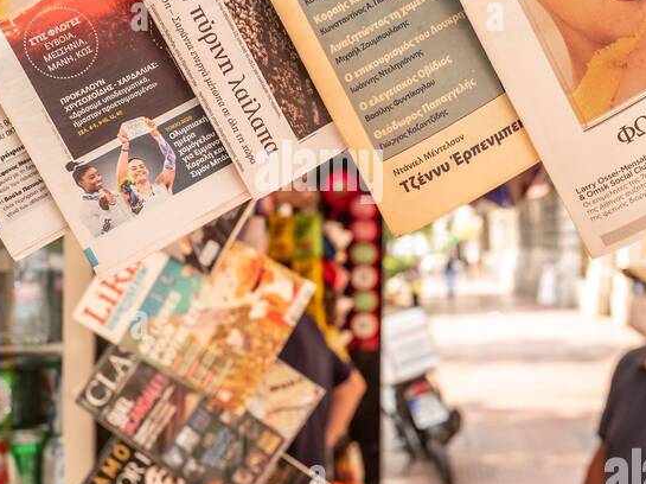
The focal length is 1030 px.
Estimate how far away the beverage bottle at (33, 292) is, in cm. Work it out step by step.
Opposite edges: (42, 250), (34, 345)
Physical size ≈ 27.9 cm
Size in pixels = √((42 − 34)² + (345 − 250)²) = 95 px
Depth = focal length × physical size / size in pixels = 1030 × 27.9 / 95 = 302.5 cm
